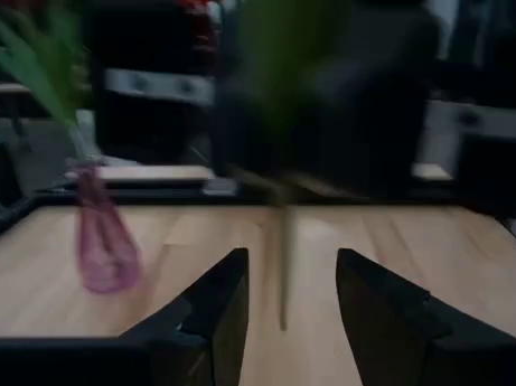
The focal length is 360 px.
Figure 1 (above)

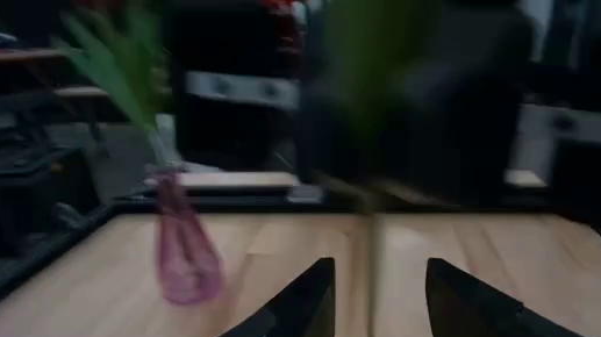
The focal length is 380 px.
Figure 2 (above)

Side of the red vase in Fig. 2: left.
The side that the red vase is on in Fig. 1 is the left.
